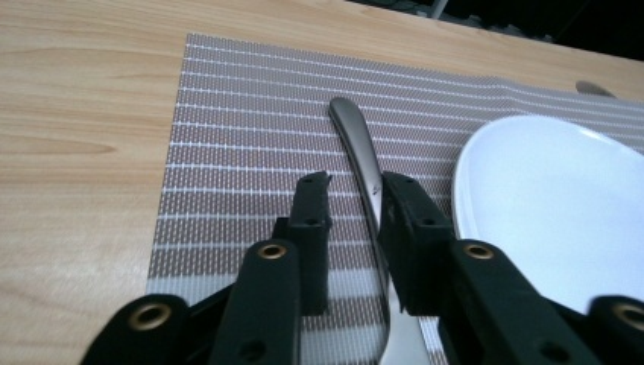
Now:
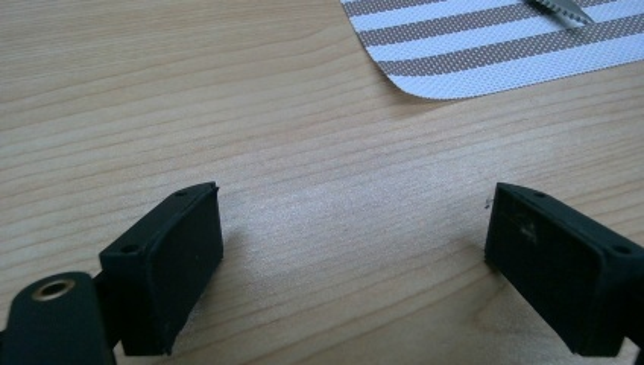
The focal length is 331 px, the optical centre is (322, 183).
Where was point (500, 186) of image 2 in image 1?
on the gripper
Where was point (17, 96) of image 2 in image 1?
out of view
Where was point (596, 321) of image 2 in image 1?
on the gripper
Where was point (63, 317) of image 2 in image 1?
on the gripper
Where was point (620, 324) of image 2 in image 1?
on the gripper
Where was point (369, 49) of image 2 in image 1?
out of view
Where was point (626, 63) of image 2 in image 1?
out of view
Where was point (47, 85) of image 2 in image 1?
out of view
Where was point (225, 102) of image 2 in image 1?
out of view
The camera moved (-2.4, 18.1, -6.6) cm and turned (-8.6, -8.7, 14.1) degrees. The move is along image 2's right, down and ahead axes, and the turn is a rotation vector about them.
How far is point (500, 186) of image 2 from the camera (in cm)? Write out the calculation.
In image 1: it moves with the camera, so can't triangulate
Depth by eye ≈ 8.5 cm
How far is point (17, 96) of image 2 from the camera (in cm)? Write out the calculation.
In image 1: out of view, so can't triangulate
Depth by eye ≈ 13.1 cm
